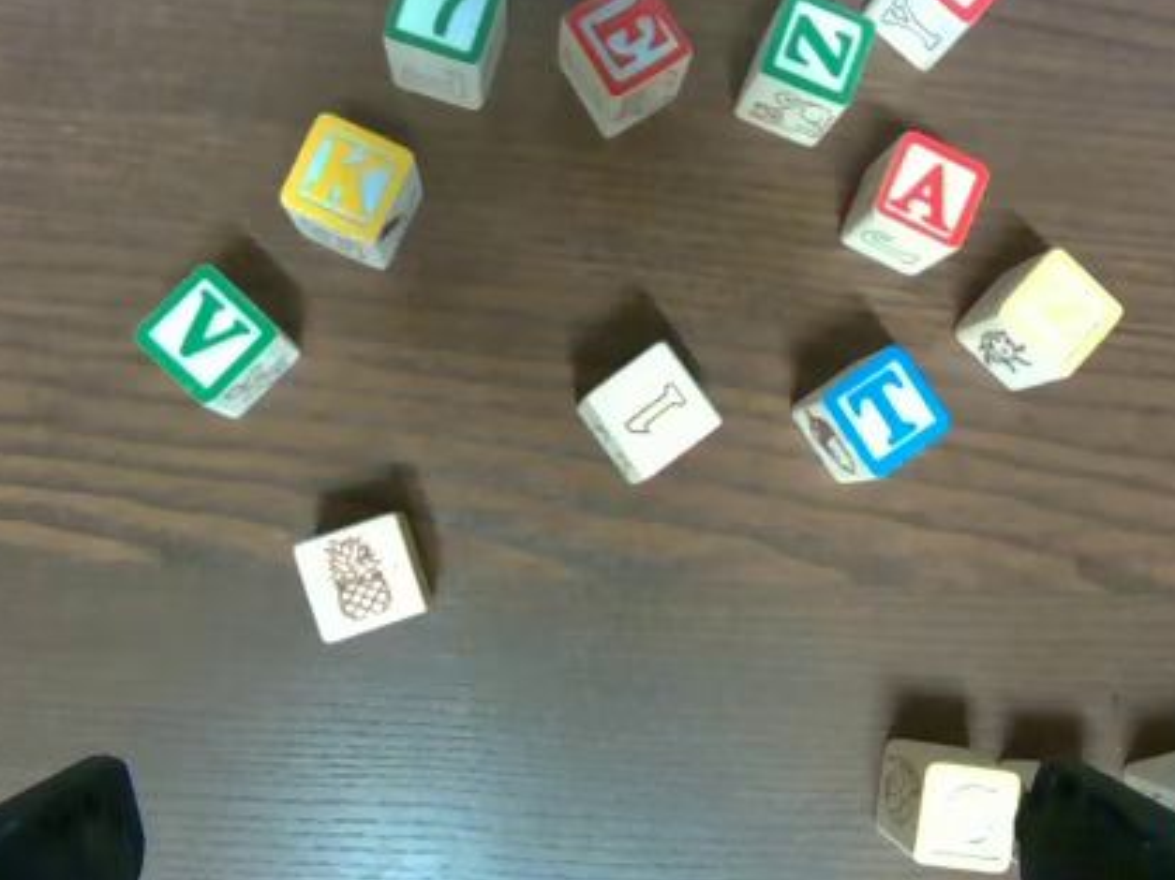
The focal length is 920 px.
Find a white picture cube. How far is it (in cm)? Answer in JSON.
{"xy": [650, 414], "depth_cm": 26.7}
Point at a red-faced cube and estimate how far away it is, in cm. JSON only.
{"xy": [923, 184], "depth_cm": 27.7}
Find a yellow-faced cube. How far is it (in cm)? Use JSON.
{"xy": [1044, 319], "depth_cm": 27.8}
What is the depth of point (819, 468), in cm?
30.2
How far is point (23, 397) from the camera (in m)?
0.28
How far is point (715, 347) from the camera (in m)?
0.30
